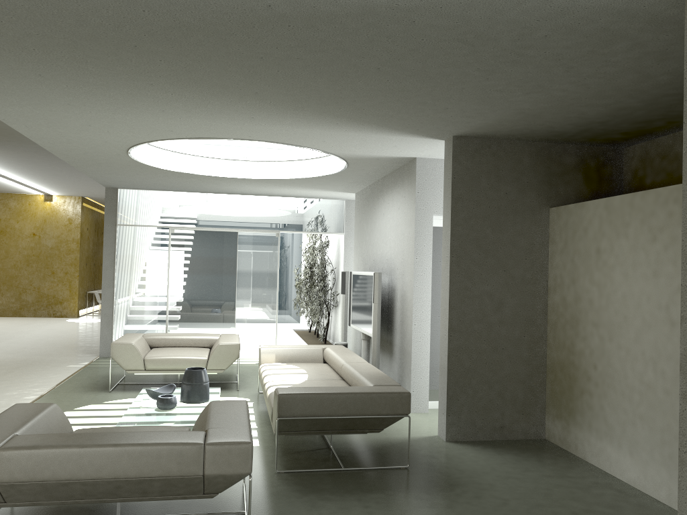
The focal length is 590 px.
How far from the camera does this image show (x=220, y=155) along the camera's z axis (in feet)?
26.1

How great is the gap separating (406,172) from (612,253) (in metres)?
2.66

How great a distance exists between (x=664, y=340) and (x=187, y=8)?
355cm

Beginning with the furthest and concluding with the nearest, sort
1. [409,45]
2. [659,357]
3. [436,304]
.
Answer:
[436,304]
[659,357]
[409,45]

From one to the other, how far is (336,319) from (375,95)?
22.8 feet

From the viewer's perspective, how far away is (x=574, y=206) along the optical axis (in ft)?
16.6

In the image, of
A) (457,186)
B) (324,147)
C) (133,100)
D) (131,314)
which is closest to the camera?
(133,100)

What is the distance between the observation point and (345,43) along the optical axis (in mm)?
3197

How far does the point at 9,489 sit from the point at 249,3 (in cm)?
261

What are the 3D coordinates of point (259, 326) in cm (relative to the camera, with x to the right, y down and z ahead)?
(-139, 115, 987)

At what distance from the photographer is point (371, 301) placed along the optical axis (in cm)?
716

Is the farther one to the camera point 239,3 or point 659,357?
point 659,357

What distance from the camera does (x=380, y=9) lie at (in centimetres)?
278

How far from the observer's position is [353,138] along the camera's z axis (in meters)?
5.50

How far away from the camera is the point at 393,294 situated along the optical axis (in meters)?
7.03

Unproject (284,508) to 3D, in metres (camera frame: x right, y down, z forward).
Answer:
(-0.37, 1.55, 3.67)

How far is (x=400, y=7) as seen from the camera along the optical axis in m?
2.75

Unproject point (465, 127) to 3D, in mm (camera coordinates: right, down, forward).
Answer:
(1019, -1086, 4977)

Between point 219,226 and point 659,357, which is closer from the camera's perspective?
point 659,357

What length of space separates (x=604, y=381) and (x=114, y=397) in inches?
197

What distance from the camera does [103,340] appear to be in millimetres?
9449

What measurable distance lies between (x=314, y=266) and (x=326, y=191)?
2.84m

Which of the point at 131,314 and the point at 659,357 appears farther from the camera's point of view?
the point at 131,314
